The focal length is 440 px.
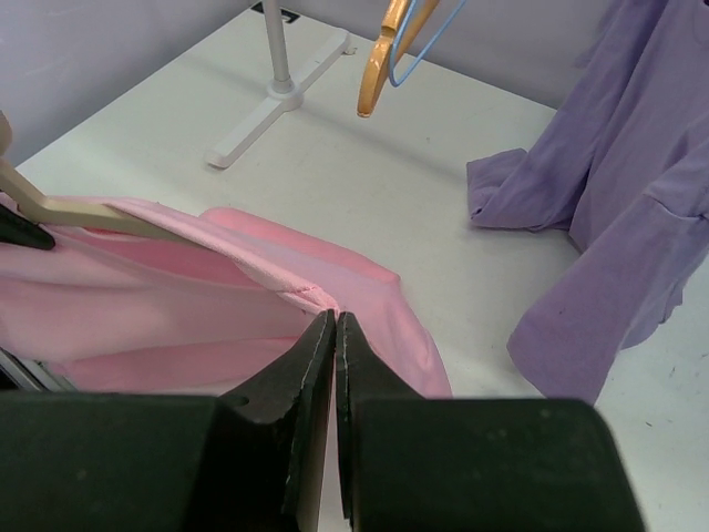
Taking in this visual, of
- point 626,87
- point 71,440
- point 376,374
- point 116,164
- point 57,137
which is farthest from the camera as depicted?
point 57,137

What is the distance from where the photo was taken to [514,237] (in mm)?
558

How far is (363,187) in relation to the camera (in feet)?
2.02

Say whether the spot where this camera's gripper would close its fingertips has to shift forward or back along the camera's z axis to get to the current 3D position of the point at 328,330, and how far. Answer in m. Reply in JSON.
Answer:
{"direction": "back", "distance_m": 0.024}

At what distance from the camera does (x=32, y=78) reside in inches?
26.10

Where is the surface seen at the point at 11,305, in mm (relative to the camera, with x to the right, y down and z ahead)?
(-241, 23, 301)

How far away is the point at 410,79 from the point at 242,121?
0.959ft

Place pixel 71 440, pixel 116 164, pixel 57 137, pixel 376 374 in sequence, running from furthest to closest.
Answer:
pixel 57 137 → pixel 116 164 → pixel 376 374 → pixel 71 440

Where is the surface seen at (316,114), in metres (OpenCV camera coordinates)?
(-0.062, -0.255, 0.701)

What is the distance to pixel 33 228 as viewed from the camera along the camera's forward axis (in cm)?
25.4

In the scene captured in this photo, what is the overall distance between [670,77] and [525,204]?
0.669ft

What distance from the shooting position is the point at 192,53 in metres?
0.81

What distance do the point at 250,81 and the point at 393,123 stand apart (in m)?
0.27

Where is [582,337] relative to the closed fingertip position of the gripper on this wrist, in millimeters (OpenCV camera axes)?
(166, 29, 153)

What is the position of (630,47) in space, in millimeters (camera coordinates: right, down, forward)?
(294, -240, 456)

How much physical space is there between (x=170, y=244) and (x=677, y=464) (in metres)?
0.49

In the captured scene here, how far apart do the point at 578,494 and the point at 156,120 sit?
81.0 cm

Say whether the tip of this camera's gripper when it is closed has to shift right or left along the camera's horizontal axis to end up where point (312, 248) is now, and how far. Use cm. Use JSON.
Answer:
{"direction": "left", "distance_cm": 4.7}

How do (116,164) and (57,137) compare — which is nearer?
(116,164)

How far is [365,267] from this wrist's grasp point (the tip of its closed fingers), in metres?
0.39

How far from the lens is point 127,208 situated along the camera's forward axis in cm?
23.6

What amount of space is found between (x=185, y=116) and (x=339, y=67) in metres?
0.28

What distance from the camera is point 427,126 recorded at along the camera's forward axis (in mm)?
672

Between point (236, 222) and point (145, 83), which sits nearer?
point (236, 222)

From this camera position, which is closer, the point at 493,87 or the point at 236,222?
the point at 236,222

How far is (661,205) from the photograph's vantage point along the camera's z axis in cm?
23.1

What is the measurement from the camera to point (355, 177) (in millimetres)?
626
